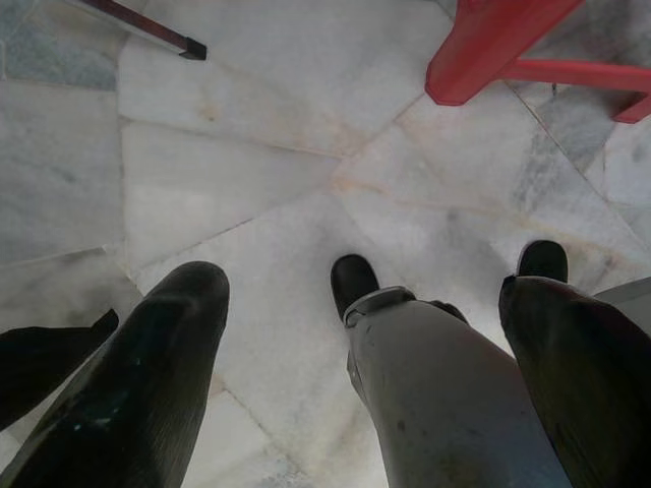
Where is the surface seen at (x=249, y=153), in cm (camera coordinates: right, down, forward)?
(-11.8, -13.6, 62.3)

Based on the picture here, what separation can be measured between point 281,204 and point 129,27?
0.300 m

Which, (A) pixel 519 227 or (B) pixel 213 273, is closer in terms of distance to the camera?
(B) pixel 213 273

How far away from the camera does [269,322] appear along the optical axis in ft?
2.074

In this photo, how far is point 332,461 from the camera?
642mm

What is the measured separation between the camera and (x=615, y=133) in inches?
24.39

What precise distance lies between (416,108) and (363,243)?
0.715 ft

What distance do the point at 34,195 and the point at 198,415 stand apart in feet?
2.265

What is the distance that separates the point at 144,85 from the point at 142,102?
24 millimetres

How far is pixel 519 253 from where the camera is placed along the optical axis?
0.630m

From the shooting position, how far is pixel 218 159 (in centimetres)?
62.3

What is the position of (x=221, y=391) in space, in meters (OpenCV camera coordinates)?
(-0.164, 0.227, 0.633)

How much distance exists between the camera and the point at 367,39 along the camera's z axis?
61.7cm

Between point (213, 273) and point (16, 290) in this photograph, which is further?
point (16, 290)

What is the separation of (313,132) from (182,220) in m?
0.237

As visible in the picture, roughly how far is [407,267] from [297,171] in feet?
0.726

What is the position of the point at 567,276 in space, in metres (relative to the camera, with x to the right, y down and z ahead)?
(0.359, 0.049, 0.621)

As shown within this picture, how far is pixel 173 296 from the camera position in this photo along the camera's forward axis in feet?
0.246

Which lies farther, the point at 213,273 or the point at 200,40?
the point at 200,40

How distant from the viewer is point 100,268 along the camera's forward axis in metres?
0.628

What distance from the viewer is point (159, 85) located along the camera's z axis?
61.7cm
